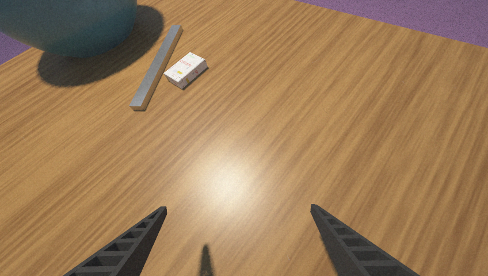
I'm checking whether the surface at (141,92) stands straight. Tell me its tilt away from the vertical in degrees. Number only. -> 90
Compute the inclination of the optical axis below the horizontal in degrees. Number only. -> 59
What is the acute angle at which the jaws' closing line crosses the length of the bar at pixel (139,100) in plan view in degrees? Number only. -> 81
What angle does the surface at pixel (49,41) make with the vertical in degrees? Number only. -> 20
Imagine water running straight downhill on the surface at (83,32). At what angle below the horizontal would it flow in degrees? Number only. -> 69
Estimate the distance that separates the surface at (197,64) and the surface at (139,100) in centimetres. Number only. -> 9.2
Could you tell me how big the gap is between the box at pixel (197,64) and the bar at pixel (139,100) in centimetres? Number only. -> 1.5
